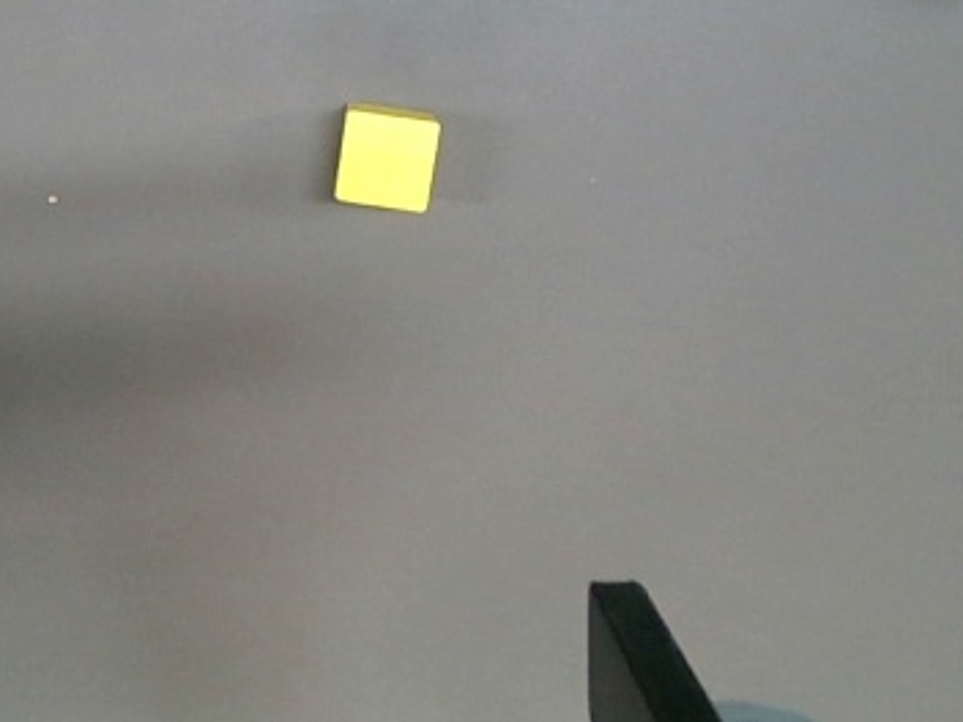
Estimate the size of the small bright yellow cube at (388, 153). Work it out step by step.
Real span ≈ 5.2 cm
Edges: (381, 205), (395, 108)
Span in the image = √((395 − 381)² + (205 − 108)²) = 98 px
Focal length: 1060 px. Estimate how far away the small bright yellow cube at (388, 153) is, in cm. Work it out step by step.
Depth = focal length × real span / span in the image = 1060 × 5.2 / 98 = 56.2 cm
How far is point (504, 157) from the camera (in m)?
0.610
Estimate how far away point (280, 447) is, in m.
0.646
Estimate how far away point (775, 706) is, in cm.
68.1
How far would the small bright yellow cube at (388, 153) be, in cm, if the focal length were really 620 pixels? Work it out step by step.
Depth = focal length × real span / span in the image = 620 × 5.2 / 98 = 32.9 cm
